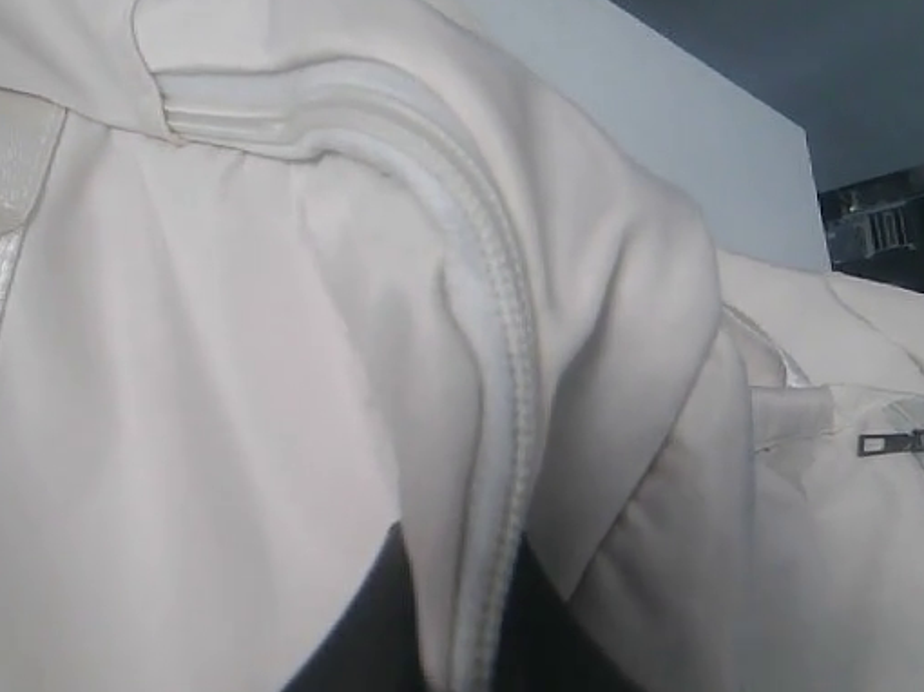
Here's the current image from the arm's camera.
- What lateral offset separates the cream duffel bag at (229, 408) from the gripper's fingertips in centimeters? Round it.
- left by 5 centimetres
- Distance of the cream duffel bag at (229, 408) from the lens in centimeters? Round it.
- roughly 22 centimetres
